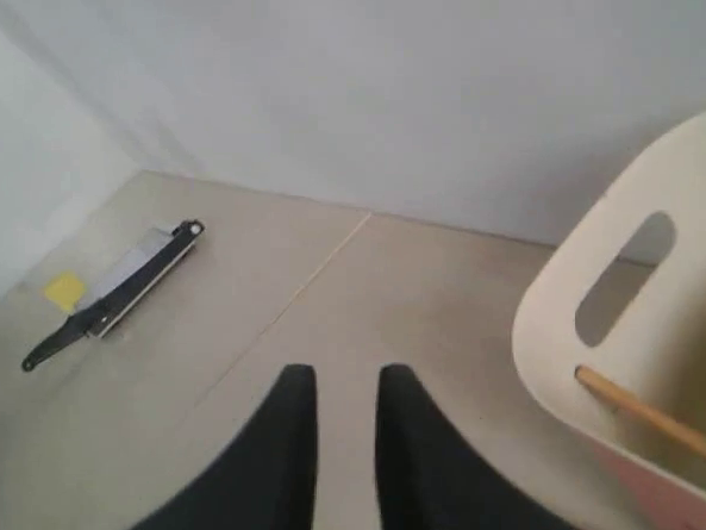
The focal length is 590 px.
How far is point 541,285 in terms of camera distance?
243 mm

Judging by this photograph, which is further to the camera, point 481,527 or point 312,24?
point 312,24

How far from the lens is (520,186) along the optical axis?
425mm

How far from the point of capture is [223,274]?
798mm

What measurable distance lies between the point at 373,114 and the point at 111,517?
441 mm

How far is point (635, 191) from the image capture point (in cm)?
26.3

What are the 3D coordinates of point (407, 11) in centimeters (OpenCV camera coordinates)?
(3.3, -15.4, 35.2)

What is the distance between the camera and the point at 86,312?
87.4 cm

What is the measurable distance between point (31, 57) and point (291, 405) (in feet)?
4.247

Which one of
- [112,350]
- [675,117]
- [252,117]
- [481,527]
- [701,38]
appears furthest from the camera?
[112,350]

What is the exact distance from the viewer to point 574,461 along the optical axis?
0.330m

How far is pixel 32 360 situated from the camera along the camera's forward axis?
0.876m

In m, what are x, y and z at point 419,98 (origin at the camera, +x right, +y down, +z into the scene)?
(0.048, -0.120, 0.418)

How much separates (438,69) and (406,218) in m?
0.249

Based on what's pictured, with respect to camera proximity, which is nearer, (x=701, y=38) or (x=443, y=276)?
(x=701, y=38)

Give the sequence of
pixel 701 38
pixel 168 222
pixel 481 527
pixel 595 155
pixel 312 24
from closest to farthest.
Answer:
pixel 481 527
pixel 701 38
pixel 595 155
pixel 312 24
pixel 168 222

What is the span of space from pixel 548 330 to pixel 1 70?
1.214 meters

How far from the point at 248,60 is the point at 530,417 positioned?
404 mm

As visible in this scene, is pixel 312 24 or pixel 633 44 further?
pixel 312 24

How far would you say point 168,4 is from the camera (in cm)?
56.8

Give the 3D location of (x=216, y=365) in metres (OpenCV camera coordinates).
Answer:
(-0.149, 0.108, 0.640)

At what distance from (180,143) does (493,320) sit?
735 millimetres

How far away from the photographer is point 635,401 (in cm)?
24.8
